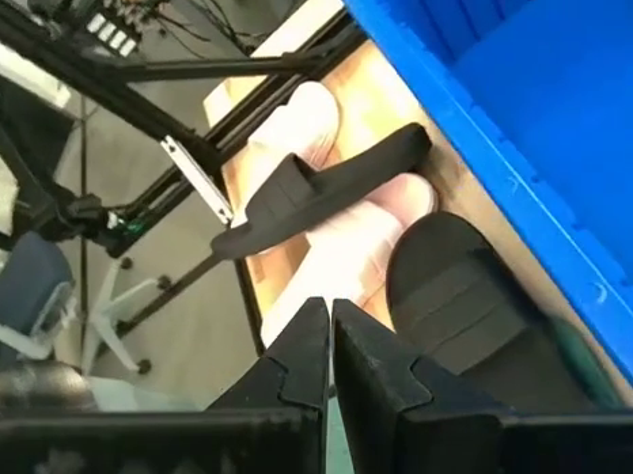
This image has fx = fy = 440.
Question: What is the fingertip distance to the black slide at [303, 196]?
(A) 8 centimeters
(B) 35 centimeters
(C) 17 centimeters
Answer: (B)

